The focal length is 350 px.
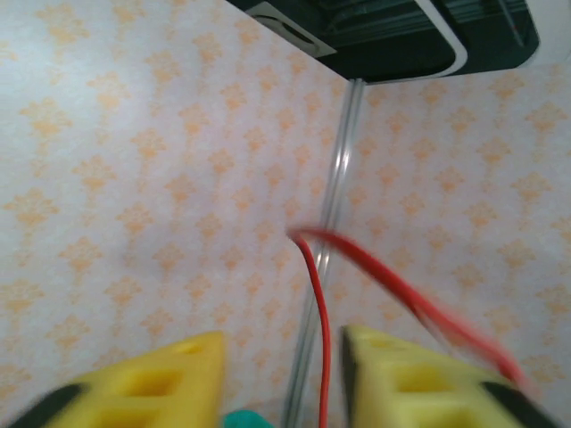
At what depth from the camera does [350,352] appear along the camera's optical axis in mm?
77

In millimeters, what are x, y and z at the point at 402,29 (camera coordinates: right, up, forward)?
(1081, 1644, 3092)

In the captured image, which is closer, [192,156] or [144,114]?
[144,114]

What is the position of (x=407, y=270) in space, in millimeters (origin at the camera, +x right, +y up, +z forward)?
(276, -122, 767)

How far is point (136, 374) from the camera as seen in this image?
0.068 metres

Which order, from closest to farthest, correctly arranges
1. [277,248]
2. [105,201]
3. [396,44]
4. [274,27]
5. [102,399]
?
[102,399]
[105,201]
[277,248]
[274,27]
[396,44]

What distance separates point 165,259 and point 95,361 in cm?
19.5

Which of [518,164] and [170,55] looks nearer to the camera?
[170,55]

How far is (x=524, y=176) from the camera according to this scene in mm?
630

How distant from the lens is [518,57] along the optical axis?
272.2cm

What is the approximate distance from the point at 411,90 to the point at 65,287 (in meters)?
0.780

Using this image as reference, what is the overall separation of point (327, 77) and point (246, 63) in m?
0.241

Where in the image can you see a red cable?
(326, 341)

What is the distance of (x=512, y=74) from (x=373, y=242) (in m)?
0.431

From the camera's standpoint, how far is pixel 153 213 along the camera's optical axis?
1.933 ft

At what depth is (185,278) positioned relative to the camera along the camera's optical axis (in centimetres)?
65.3

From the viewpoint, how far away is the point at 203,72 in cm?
60.7

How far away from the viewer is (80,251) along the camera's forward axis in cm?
51.9
